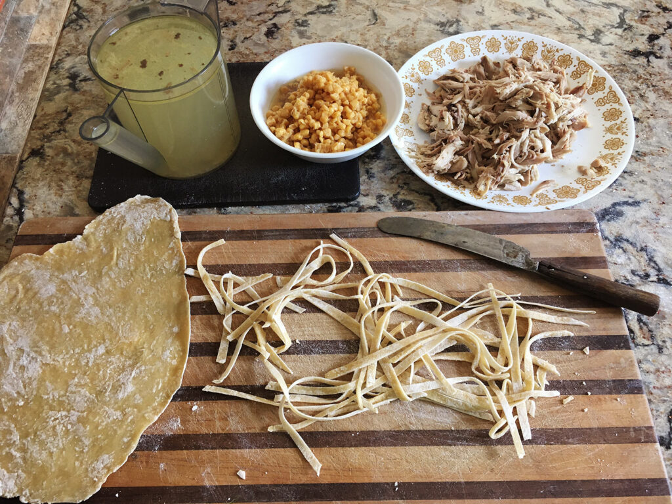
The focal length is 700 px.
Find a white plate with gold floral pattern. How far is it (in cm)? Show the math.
Position in the image: (563, 171)
Endpoints: (399, 75), (630, 155)
Span in pixels = sqrt((630 - 399)^2 + (155 - 75)^2) = 244 px
Real span ≈ 23.7 cm
Depth = focal length * real span / span in pixels = 700 * 23.7 / 244 = 68.0 cm
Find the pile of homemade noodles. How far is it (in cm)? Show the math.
Position in the image: (388, 345)
Endpoints: (193, 298), (556, 372)
Span in pixels = sqrt((556 - 193)^2 + (372 - 298)^2) = 370 px
Real span ≈ 30.2 cm
Depth = focal length * real span / span in pixels = 700 * 30.2 / 370 = 57.1 cm
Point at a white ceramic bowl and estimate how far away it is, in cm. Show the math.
Position in the image: (328, 61)
Endpoints: (250, 92), (401, 88)
Span in pixels = sqrt((401 - 250)^2 + (92 - 88)^2) = 151 px
Real span ≈ 14.7 cm
Depth = focal length * real span / span in pixels = 700 * 14.7 / 151 = 68.1 cm
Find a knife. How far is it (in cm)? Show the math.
Position in the image: (523, 261)
Endpoints: (386, 217), (658, 306)
Span in pixels = sqrt((658 - 386)^2 + (306 - 217)^2) = 286 px
Real span ≈ 24.5 cm
Depth = focal length * real span / span in pixels = 700 * 24.5 / 286 = 60.0 cm
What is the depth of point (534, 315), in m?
0.58
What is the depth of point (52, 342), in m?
0.56
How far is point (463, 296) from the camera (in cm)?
59.8
